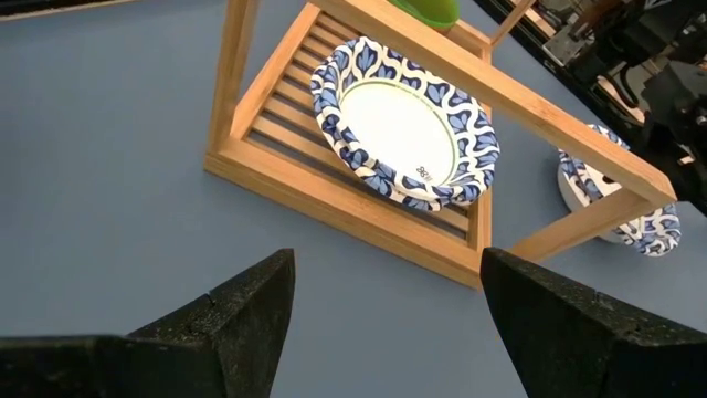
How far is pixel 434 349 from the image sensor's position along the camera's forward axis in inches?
10.66

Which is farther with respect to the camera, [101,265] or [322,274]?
[322,274]

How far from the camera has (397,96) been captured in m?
0.361

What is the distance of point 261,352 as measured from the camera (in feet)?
0.259

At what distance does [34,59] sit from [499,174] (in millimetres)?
437

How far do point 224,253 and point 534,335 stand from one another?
0.673 feet

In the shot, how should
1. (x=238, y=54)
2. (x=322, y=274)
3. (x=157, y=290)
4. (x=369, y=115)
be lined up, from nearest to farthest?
1. (x=238, y=54)
2. (x=157, y=290)
3. (x=322, y=274)
4. (x=369, y=115)

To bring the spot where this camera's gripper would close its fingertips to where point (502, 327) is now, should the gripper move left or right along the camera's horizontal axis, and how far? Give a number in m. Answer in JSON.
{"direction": "right", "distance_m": 0.028}

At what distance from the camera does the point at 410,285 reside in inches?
11.40

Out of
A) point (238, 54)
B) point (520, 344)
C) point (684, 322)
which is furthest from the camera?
point (684, 322)

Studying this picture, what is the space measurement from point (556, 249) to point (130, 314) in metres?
0.277

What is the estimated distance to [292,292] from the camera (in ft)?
0.337

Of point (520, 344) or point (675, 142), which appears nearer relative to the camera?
point (520, 344)

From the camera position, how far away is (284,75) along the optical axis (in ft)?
1.119

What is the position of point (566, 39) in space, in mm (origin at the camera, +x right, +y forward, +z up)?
(389, 659, 304)

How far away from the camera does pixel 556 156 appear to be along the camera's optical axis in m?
0.500

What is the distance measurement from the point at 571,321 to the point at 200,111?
0.956 feet

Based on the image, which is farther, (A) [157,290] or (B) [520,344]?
(A) [157,290]

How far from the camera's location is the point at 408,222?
28.4cm

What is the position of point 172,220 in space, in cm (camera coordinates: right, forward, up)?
(-12.2, 23.5, -1.2)

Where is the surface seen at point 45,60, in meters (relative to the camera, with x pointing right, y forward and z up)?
(-0.222, 0.253, 0.101)

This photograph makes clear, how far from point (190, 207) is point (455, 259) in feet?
0.670

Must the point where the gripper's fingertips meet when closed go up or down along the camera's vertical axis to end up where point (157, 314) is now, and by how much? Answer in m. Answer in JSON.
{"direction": "down", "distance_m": 0.046}

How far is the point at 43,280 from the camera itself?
0.630 feet

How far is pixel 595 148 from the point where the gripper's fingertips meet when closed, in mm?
141

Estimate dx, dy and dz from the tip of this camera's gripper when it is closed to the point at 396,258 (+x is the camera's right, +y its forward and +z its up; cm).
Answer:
(2.2, 18.6, -2.7)

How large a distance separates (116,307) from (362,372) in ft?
0.511
